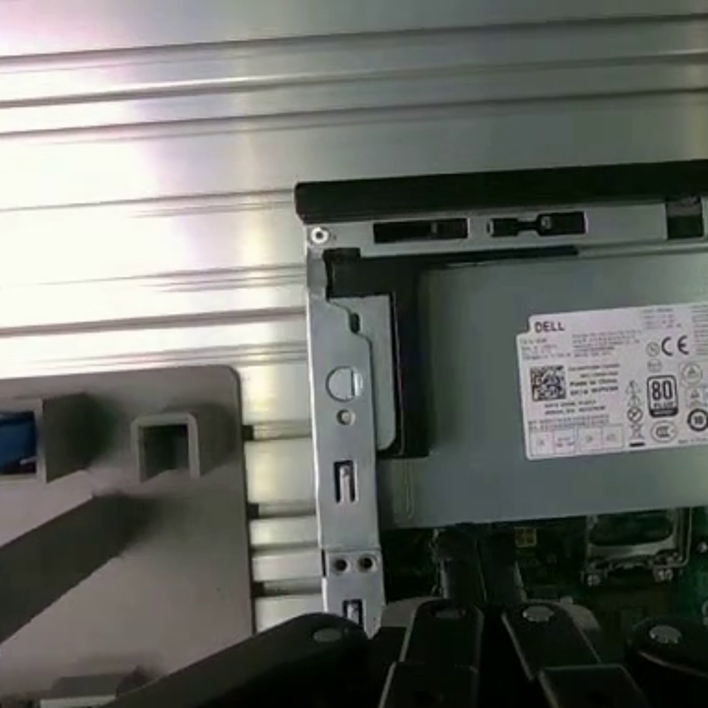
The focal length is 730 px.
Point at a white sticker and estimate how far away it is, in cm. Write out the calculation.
Position in the image: (666, 376)
Edge pixels: (644, 306), (656, 448)
Span in pixels = √((656 − 644)² + (448 − 306)²) = 143 px
Physical span ≈ 4.2 cm
Depth = focal length × physical span / span in pixels = 730 × 4.2 / 143 = 21.4 cm
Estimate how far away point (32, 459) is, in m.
0.326
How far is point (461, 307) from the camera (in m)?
0.216
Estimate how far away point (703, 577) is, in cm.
35.4
